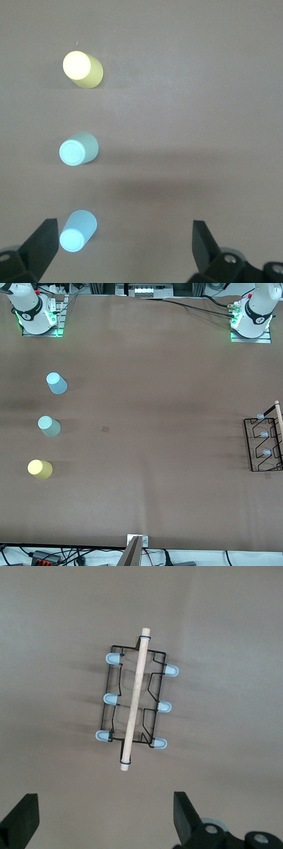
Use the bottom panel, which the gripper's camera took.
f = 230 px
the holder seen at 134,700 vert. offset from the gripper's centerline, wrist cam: Up 2 in.
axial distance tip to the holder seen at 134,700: 10 in.
